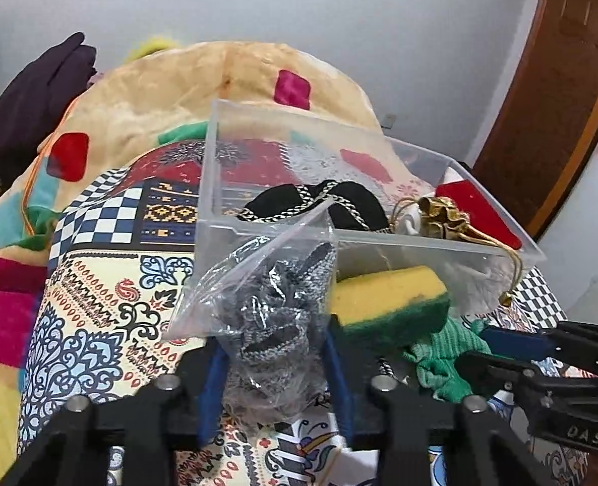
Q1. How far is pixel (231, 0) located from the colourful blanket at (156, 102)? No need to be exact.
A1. About 922 mm.

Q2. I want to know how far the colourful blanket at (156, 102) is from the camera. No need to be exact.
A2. About 506 mm.

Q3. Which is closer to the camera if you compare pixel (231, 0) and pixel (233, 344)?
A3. Pixel (233, 344).

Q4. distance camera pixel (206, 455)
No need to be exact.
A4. About 109 mm.

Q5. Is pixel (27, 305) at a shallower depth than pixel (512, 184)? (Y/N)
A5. Y.

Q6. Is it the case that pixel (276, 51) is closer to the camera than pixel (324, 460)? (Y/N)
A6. N.

